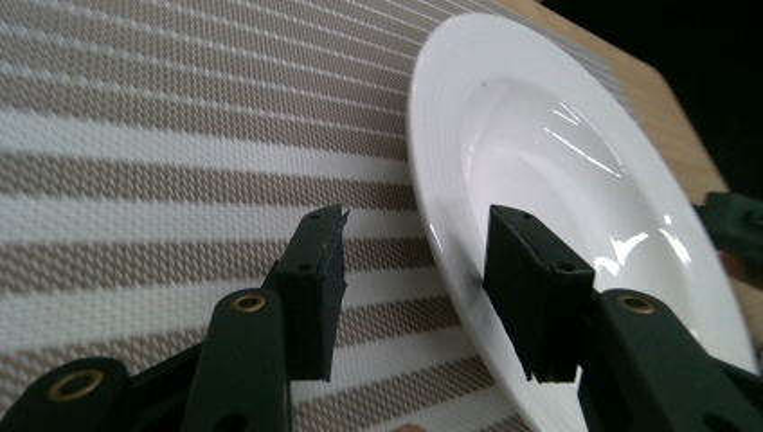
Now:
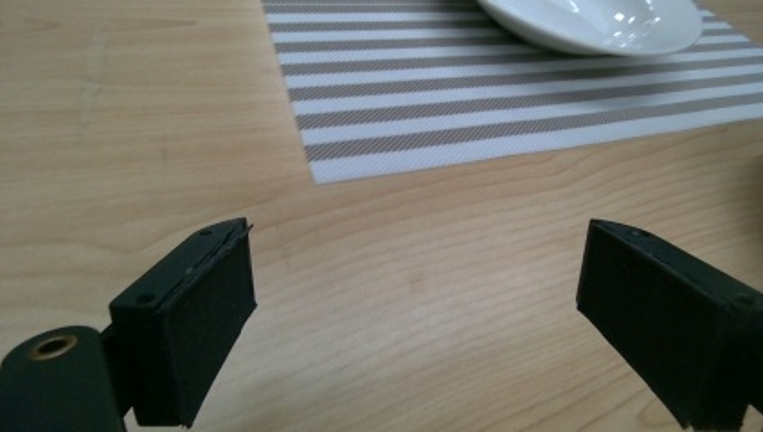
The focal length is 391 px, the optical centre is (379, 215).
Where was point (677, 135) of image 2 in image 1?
out of view
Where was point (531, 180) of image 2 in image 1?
out of view
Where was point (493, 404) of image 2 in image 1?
out of view
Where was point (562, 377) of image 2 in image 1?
out of view
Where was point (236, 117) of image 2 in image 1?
out of view
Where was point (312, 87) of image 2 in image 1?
out of view
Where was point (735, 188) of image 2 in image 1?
out of view
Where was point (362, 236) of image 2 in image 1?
out of view
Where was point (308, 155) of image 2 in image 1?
out of view
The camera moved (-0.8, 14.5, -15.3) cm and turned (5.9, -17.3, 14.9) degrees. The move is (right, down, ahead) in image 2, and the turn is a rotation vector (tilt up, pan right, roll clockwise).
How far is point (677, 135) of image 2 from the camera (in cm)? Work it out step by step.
Match in image 1: out of view, so can't triangulate
Depth by eye: about 26.9 cm
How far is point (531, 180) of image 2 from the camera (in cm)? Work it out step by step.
Match in image 1: out of view, so can't triangulate
Depth by eye: about 21.6 cm
